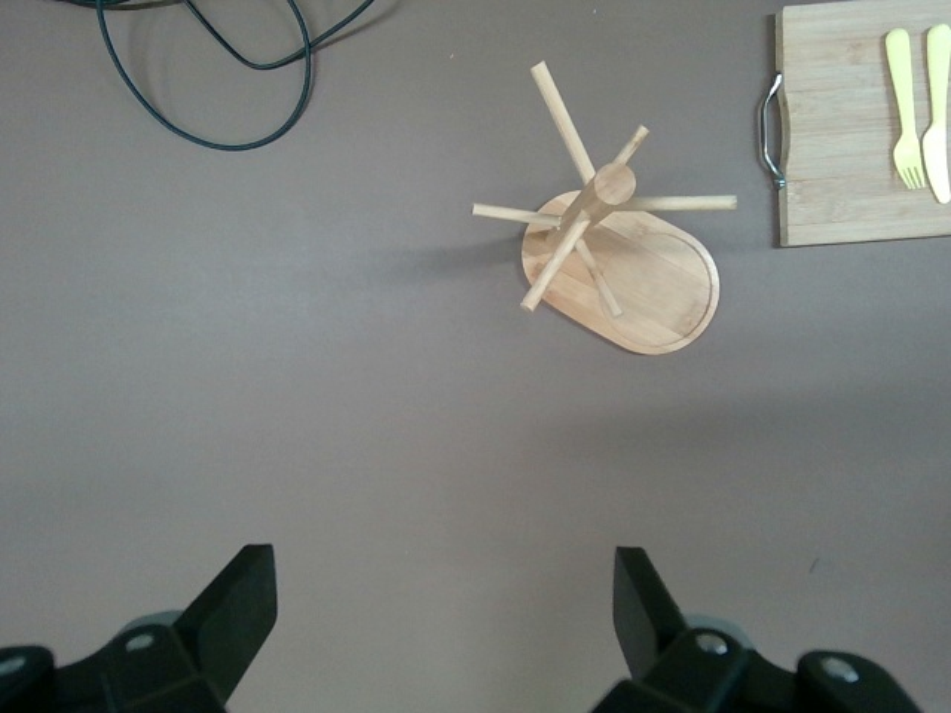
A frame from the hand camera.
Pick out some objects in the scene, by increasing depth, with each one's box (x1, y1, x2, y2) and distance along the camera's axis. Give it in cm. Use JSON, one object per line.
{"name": "yellow fork", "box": [886, 28, 926, 189], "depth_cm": 58.3}
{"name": "wooden cutting board", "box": [776, 0, 951, 247], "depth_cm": 58.5}
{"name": "wooden mug rack", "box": [473, 62, 737, 354], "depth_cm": 61.0}
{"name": "wooden cutting board", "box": [522, 192, 719, 355], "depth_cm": 61.2}

